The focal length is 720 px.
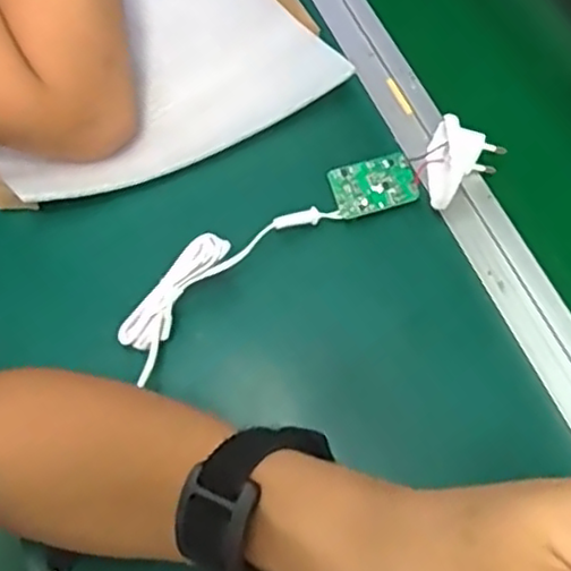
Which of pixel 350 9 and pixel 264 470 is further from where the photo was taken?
pixel 350 9

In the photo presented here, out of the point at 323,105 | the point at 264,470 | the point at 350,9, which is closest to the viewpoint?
the point at 264,470

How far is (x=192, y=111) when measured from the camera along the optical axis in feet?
1.674

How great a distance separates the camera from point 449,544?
191mm

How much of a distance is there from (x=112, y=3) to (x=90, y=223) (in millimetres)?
148

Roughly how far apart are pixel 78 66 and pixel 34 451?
22.7 cm

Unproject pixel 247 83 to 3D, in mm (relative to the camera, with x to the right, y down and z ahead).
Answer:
(-28, -149, 518)

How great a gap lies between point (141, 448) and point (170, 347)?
164 mm

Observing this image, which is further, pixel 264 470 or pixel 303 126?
pixel 303 126

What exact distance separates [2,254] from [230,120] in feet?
0.578

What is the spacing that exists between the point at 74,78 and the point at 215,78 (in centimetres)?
12.1

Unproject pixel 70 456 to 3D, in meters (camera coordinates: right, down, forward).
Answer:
(-0.085, 0.067, 0.309)

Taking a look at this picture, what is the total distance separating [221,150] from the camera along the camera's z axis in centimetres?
48.3

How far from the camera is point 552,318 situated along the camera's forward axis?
0.456 meters

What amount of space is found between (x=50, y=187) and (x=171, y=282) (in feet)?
0.363

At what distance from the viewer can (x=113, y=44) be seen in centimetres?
44.2

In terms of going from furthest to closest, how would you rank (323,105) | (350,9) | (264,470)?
1. (350,9)
2. (323,105)
3. (264,470)

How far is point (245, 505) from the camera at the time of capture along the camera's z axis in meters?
0.238

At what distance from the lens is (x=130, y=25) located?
0.544 metres

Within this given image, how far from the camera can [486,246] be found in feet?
1.520

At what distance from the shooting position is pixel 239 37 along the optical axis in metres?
0.532

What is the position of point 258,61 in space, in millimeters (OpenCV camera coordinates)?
(-20, -167, 524)
